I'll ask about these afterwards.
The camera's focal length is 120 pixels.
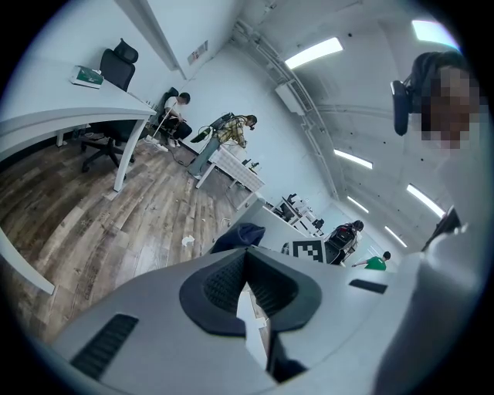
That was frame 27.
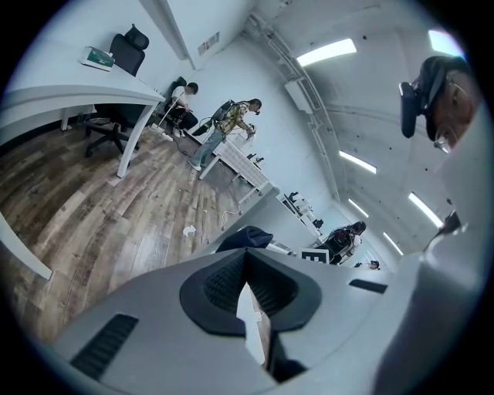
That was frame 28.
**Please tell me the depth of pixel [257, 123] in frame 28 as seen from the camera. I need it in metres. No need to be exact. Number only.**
2.9

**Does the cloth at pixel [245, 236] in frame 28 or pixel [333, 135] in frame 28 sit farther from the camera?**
pixel [333, 135] in frame 28

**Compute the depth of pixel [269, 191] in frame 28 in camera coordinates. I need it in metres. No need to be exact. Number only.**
0.2

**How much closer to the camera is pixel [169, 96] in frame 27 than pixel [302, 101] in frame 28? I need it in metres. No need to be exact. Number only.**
0.5

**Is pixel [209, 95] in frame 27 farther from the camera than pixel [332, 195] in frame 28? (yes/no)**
No

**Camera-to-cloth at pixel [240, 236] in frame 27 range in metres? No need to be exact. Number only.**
0.2

